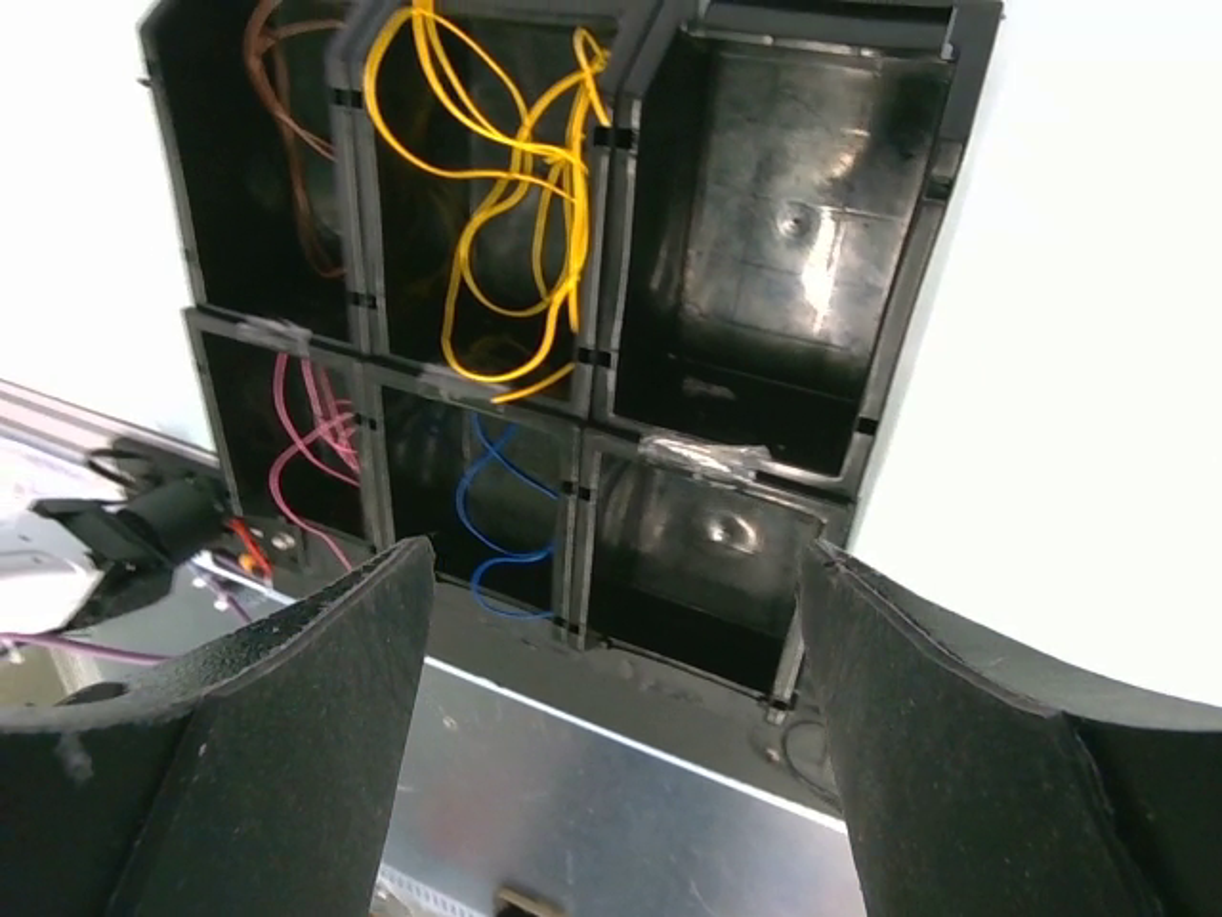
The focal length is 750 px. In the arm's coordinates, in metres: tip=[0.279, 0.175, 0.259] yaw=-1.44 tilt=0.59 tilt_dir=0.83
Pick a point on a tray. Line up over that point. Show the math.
Tray: pixel (764, 289)
Spot straight below the gripper: (825, 292)
Gap right in the picture ~ -0.028 m
Gap up in the picture ~ -0.001 m
Picture right, in the arm's axes = (cos(yaw), sin(yaw)) = (cos(-1.44), sin(-1.44)) = (0.130, -0.991)
Picture up, in the arm's axes = (-sin(yaw), cos(yaw)) = (0.991, 0.130)
Move = gap right * picture right + gap up * picture up = -0.028 * (0.130, -0.991) + (-0.001) * (0.991, 0.130) = (-0.005, 0.028) m
Goal = tip + move = (0.279, 0.175) + (-0.005, 0.028) = (0.274, 0.203) m
Distance to move = sqrt((-0.005)**2 + 0.028**2) = 0.028 m
Already lined up (within 0.02 m)? 0.028 >= 0.02, so no
